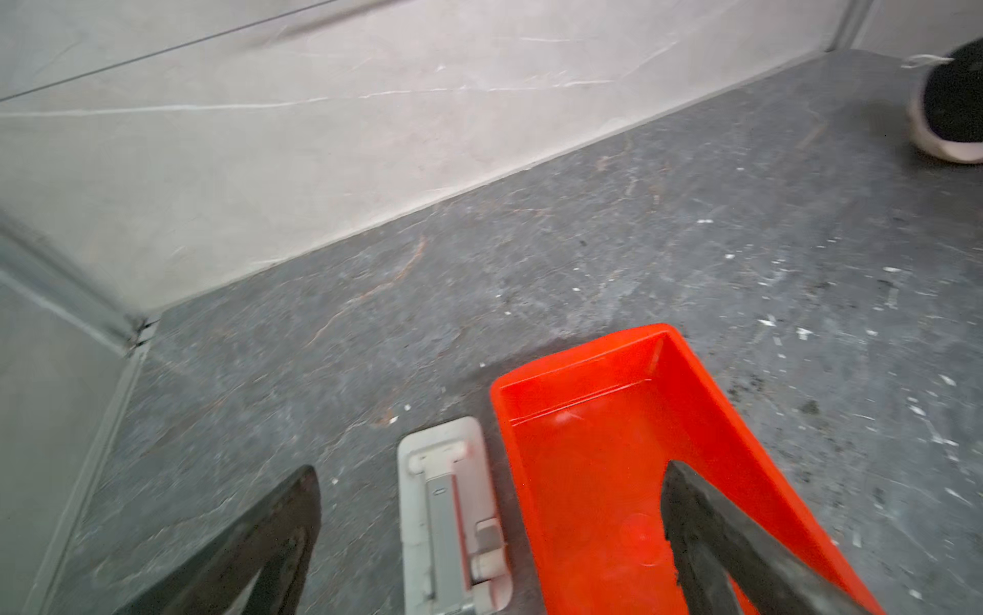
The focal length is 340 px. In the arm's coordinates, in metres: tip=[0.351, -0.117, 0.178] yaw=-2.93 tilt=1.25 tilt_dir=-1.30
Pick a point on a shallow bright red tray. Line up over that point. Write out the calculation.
Shallow bright red tray: pixel (612, 406)
Spot straight below the gripper: (529, 565)
Gap right in the picture ≈ 0.068 m
Gap up in the picture ≈ 0.096 m
Picture right, in the arm's axes = (cos(yaw), sin(yaw)) = (cos(-2.93), sin(-2.93)) = (-0.978, -0.210)
Picture up, in the arm's axes = (-sin(yaw), cos(yaw)) = (0.210, -0.978)
Move = gap right × picture right + gap up × picture up = 0.068 × (-0.978, -0.210) + 0.096 × (0.210, -0.978) = (-0.046, -0.108) m
New position = tip + move = (0.351, -0.117) + (-0.046, -0.108) = (0.305, -0.225) m
Distance to move = √((-0.046)² + (-0.108)²) = 0.117 m
Lined up to begin with (within 0.02 m)? 0.117 ≥ 0.02, so no
